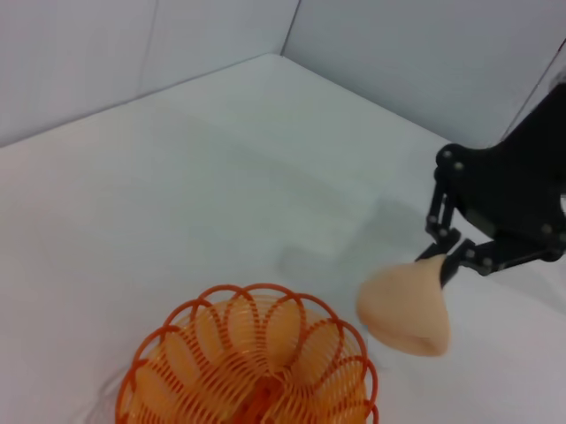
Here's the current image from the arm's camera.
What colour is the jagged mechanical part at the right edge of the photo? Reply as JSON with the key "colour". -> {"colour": "black"}
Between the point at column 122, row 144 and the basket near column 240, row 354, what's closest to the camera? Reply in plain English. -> That's the basket near column 240, row 354.
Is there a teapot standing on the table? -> No, there is no teapot on the table.
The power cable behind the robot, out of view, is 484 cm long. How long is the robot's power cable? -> The power cable is 484 cm long.
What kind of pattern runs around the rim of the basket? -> Looped, scalloped edging
